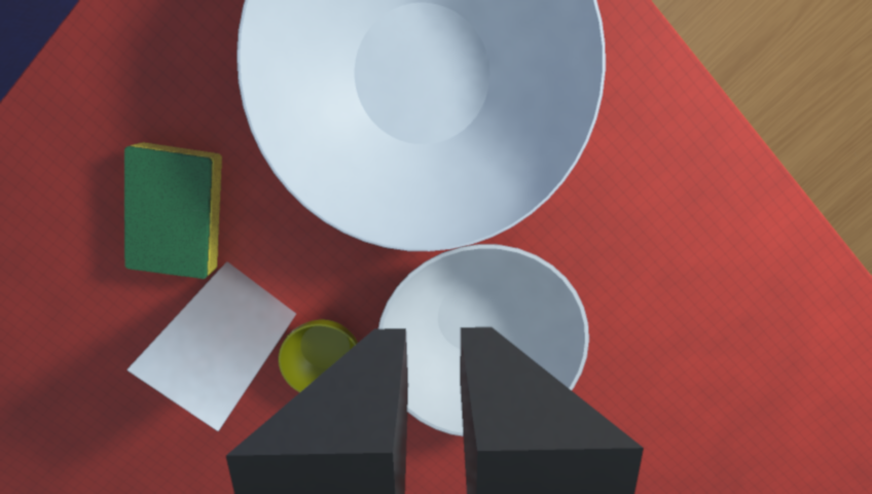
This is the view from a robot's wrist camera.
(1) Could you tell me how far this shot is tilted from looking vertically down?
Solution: 17°
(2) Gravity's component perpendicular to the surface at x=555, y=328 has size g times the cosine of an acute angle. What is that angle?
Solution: 53°
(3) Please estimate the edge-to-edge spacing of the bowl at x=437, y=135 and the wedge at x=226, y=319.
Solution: 13.7 cm
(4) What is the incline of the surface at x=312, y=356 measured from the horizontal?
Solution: 1°
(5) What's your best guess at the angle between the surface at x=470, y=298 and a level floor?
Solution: 0°
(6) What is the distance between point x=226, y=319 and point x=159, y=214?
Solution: 10.4 cm
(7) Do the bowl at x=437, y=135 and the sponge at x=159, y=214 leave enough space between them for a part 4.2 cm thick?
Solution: yep
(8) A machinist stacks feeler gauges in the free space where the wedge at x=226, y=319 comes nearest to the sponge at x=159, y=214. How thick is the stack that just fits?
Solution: 0.4 cm
